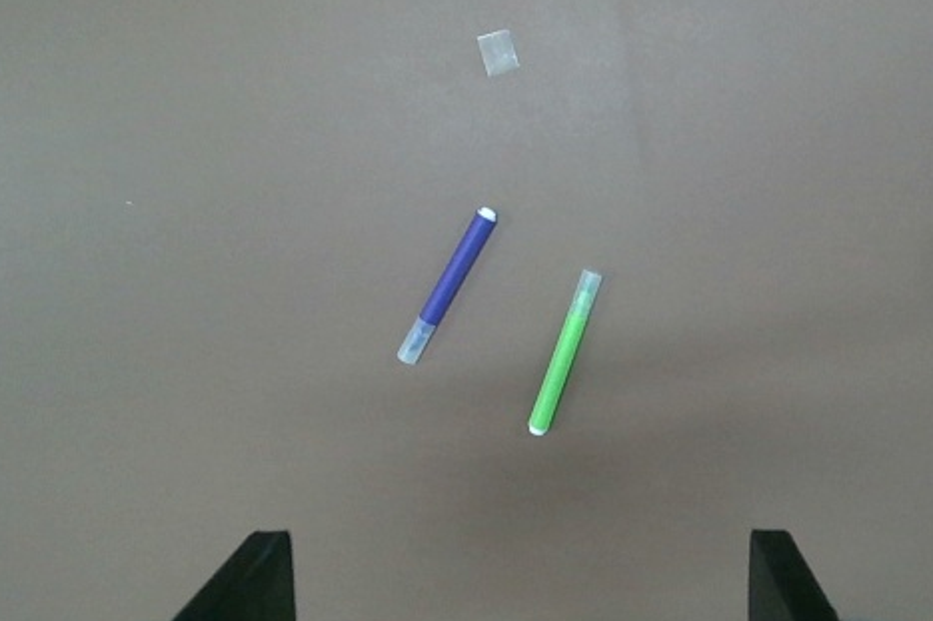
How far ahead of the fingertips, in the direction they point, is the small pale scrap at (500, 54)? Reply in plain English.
The forward distance from the fingertips along the gripper's axis to the small pale scrap at (500, 54) is 413 mm.
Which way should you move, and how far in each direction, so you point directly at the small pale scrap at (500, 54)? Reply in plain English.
The in-plane displacement between the gripper axis and the small pale scrap at (500, 54) amounts to 42 mm to the left and 173 mm up.
